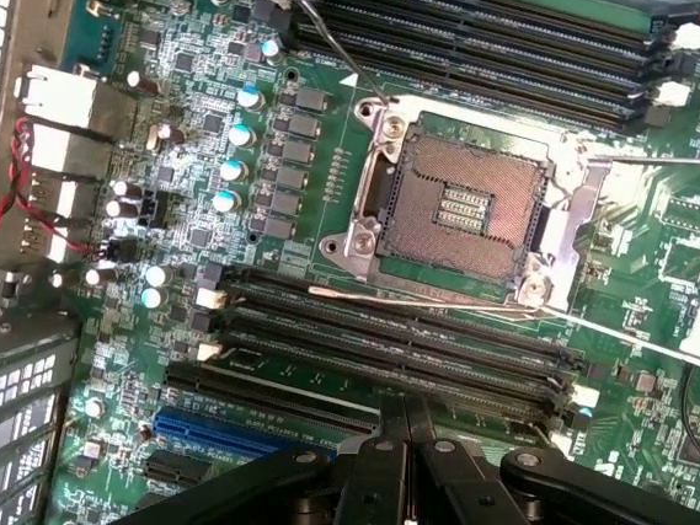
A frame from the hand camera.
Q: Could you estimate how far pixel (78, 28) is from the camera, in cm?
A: 18.9 cm.
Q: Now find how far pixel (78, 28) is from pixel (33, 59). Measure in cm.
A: 2.5 cm.
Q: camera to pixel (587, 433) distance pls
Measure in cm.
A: 19.6 cm.
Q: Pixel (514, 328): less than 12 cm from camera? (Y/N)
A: N.
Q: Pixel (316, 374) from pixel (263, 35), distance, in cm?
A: 13.5 cm.
